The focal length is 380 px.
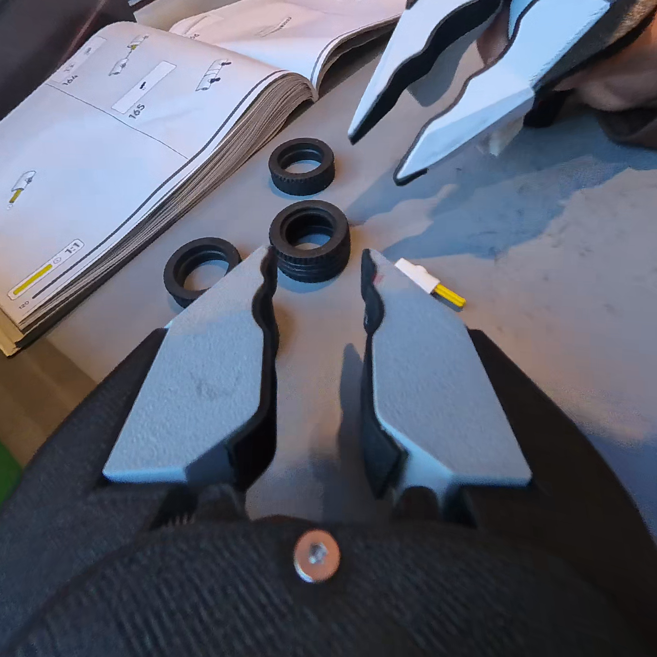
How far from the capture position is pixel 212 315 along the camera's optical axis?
97mm

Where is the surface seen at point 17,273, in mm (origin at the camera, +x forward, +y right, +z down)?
(216, -181, -34)

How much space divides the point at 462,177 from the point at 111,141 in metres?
0.237

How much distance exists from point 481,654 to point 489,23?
24.5 cm

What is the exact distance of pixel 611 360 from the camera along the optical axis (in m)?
0.176

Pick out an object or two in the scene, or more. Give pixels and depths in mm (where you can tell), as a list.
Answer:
- doubled black tyre (310, 248)
- grey table (557, 275): 198 mm

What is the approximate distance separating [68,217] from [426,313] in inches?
9.37

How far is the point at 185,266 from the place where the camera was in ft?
0.699

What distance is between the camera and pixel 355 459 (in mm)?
167

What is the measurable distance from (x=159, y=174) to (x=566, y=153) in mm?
259

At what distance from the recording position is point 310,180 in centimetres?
22.9

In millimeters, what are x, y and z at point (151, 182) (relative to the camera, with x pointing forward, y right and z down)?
(230, -112, -93)

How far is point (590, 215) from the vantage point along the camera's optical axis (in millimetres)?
213

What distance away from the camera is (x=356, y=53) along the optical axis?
12.45 inches

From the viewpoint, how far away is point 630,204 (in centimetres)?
21.4
